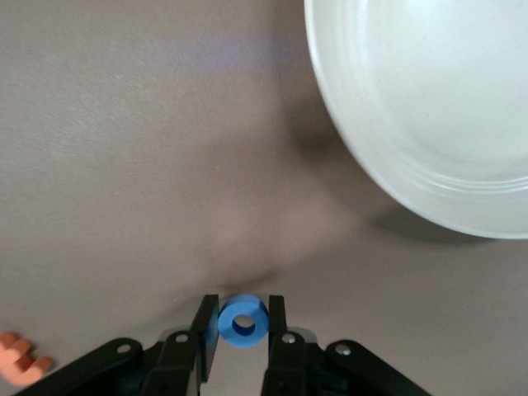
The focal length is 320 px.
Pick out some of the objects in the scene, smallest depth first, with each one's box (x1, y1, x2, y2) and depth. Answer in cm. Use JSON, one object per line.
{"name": "white bowl", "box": [305, 0, 528, 238], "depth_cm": 14.6}
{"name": "orange plastic part", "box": [0, 332, 53, 386], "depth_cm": 16.6}

